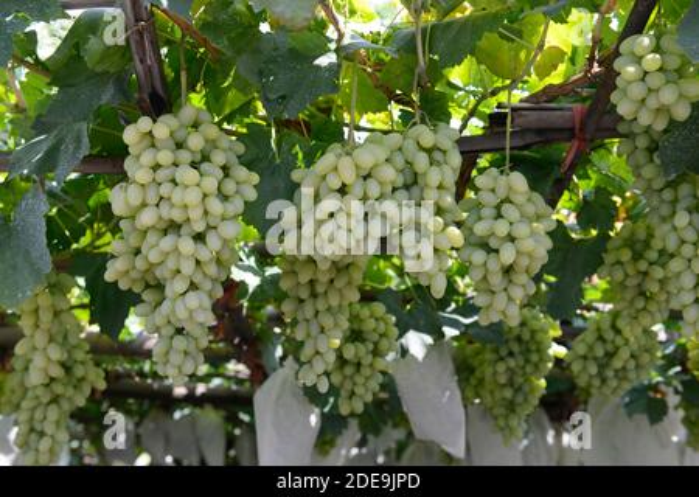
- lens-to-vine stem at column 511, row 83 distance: 1.66 metres
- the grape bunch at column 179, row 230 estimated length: 0.28 metres
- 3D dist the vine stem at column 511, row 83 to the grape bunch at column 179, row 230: 0.41 metres
